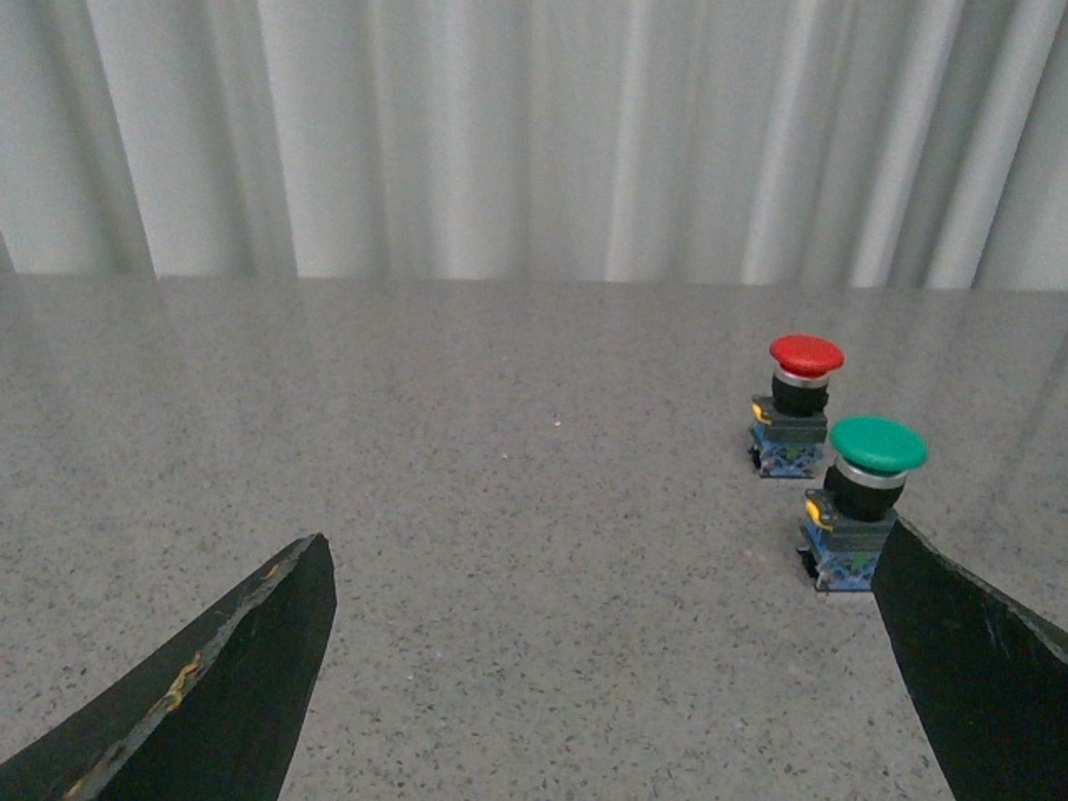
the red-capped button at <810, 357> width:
4 cm
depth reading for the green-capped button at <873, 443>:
27 cm
